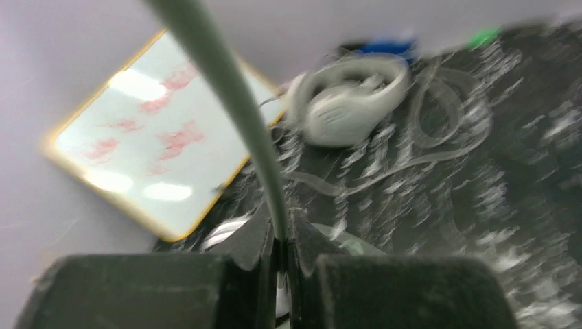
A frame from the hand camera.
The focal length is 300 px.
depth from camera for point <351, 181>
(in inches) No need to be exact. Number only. 18
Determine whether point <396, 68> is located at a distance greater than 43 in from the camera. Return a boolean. false
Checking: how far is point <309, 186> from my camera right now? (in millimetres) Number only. 478
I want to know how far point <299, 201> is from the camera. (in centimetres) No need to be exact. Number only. 47
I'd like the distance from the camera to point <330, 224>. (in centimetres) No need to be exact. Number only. 42
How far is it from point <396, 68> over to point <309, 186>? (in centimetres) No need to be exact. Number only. 25
